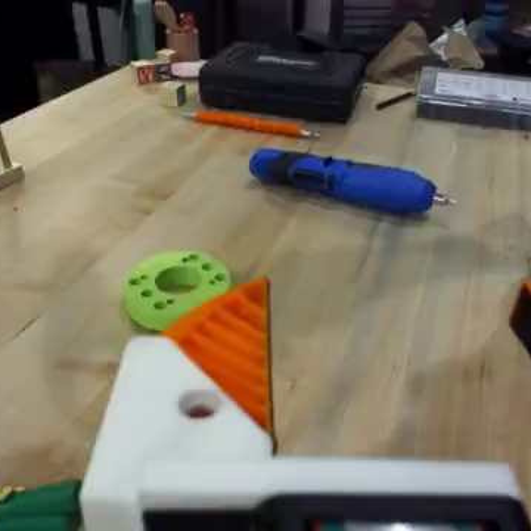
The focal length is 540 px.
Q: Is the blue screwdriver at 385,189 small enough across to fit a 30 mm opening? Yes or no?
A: no
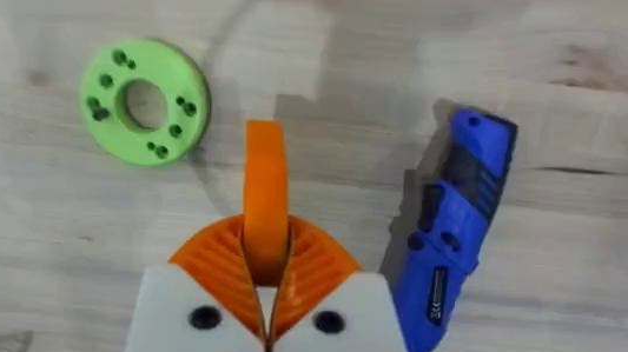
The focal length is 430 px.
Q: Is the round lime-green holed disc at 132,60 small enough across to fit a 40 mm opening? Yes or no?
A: no
